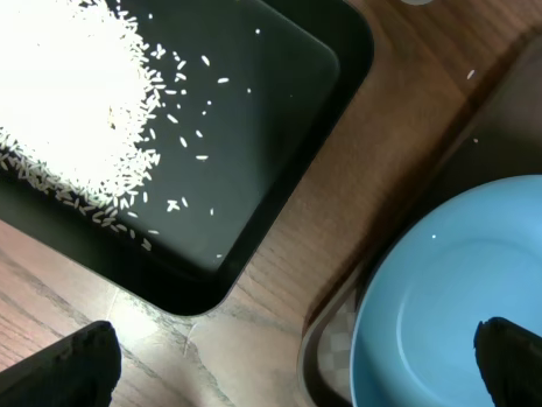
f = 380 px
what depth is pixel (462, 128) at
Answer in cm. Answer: That's 23.6 centimeters.
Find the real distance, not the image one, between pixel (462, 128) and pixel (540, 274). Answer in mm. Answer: About 113 millimeters.
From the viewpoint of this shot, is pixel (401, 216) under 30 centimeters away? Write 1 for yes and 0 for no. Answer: 1
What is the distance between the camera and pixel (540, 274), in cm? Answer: Somewhere near 24.2 centimeters.
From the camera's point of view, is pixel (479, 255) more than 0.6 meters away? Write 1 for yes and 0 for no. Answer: 0
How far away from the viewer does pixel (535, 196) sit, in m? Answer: 0.209 meters.
